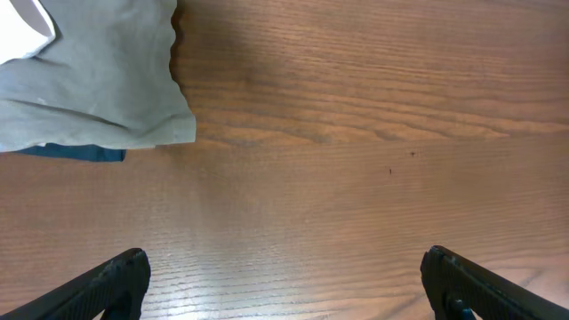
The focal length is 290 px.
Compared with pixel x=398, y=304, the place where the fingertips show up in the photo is higher.
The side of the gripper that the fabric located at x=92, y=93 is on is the left.
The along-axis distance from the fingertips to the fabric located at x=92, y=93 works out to 0.126 m.
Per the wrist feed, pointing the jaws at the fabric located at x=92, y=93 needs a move up.
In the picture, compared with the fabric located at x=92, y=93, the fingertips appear lower.
